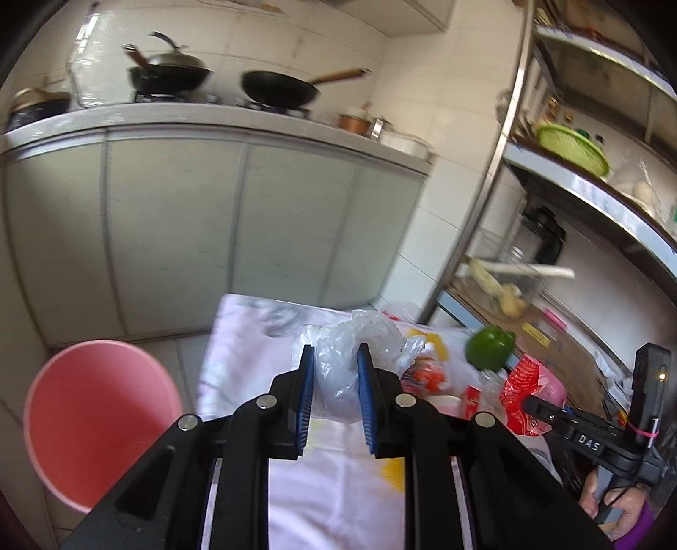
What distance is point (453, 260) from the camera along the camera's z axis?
574 millimetres

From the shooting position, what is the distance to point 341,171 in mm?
803

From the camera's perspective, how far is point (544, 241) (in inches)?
21.62

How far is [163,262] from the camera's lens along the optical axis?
645mm

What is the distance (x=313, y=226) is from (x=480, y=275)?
0.56m

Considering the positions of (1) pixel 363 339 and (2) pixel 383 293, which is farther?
(2) pixel 383 293

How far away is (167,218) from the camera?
1.917ft

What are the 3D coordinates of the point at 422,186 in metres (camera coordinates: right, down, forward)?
(0.375, -0.447, 1.042)

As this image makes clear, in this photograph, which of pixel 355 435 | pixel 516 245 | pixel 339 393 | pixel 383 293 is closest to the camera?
pixel 339 393

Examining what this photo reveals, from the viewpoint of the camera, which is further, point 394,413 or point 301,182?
point 301,182

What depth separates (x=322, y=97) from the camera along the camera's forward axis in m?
1.09

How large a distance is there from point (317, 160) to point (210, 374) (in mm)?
684

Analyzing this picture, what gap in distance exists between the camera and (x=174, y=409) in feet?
0.68

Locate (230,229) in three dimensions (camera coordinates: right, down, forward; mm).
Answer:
(-315, -173, 718)

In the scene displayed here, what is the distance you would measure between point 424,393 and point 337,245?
0.76 metres

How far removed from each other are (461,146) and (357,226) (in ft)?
1.85

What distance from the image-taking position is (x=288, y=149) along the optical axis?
66.5cm

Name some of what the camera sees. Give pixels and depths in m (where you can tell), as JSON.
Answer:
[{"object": "green pepper", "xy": [488, 349], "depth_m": 0.390}, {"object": "table", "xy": [338, 486], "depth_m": 0.206}, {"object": "pink bucket", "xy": [101, 427]}, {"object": "crumpled clear plastic bag", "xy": [338, 364]}]
